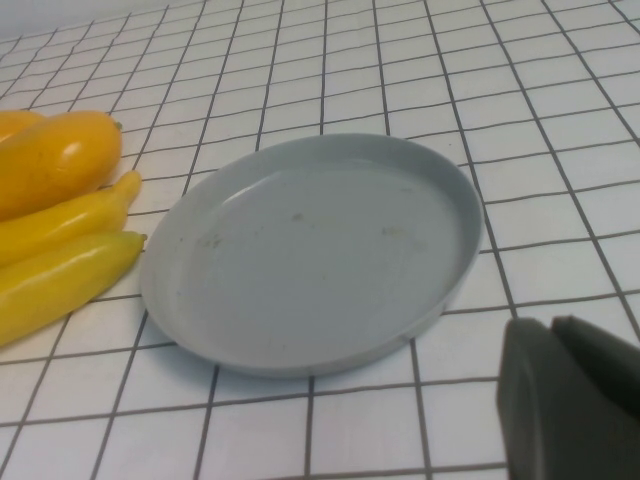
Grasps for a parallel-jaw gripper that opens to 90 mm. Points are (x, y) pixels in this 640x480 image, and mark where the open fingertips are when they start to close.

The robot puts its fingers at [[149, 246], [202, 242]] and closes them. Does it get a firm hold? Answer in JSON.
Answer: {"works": true}

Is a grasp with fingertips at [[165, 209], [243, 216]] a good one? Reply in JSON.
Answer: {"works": true}

